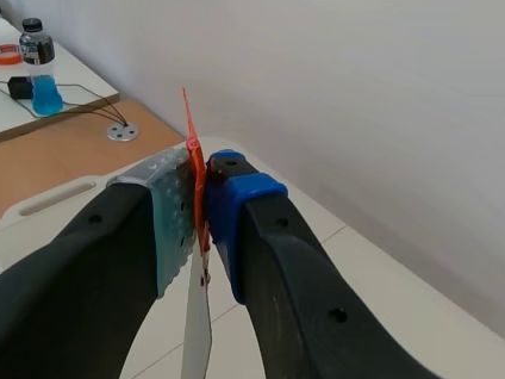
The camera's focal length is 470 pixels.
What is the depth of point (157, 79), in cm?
108.7
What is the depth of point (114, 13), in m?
1.118
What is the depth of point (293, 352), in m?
0.066
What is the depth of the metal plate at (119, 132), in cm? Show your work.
True span ≈ 7.1 cm
Edges: (107, 132), (138, 132)
Apparent span = 138 − 107 = 31 px
Distance = focal length × true span / apparent span = 470 × 7.1 / 31 = 107.6 cm
